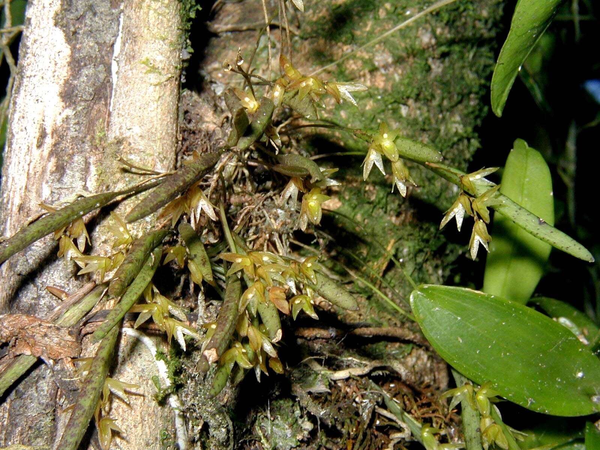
Prompt: What would a ruler say the elongated fleshy leaf at pixel (521,216) is, lengthwise?
Response: Roughly 6.0 cm

Prompt: Depth to the elongated fleshy leaf at pixel (521,216), please.
Response: Roughly 20.1 cm

